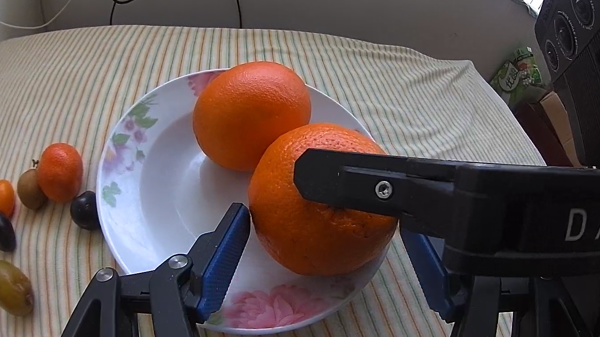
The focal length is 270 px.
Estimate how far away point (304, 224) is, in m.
0.10
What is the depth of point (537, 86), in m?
0.65
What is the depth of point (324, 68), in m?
0.29
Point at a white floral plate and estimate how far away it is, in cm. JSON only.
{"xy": [162, 194], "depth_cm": 13.8}
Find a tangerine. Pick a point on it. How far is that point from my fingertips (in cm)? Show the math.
Where the fingertips would meet: pixel (324, 207), depth ≈ 13.1 cm
Tangerine: pixel (253, 102), depth ≈ 13.9 cm
Forward = object depth - fingertip depth = 13.9 - 13.1 = 0.8 cm
Right of the fingertips ≈ -3.7 cm
Down from the fingertips ≈ -5.2 cm
Distance = sqrt(forward^2 + right^2 + down^2) = sqrt(0.8^2 + (-3.7)^2 + (-5.2)^2) = 6.4 cm
